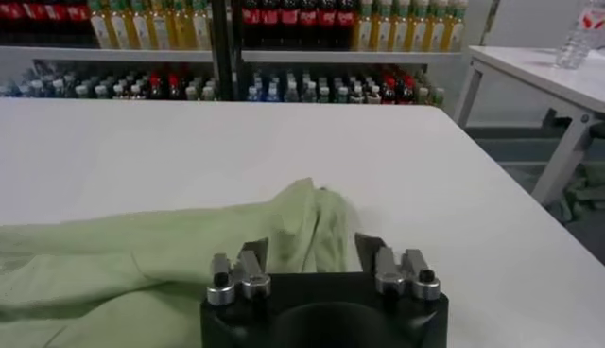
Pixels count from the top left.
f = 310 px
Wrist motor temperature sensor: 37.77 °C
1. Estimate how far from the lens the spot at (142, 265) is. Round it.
10 inches
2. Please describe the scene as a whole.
A white tabletop fills much of the view, with a rumpled light green cloth lying on its left side and a black gripper with metallic fittings at the bottom edge. Behind the table, shelves hold rows of bottles containing dark and yellow contents. Another white table stands at the right with a clear bottle on it.
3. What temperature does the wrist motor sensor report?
The wrist motor sensor reports a temperature of 37.77 °C.
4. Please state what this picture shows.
A black gripper is positioned over a white table on which a light green cloth lies, with shelves of bottles in the background.
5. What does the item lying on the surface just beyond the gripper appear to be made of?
Soft fabric.
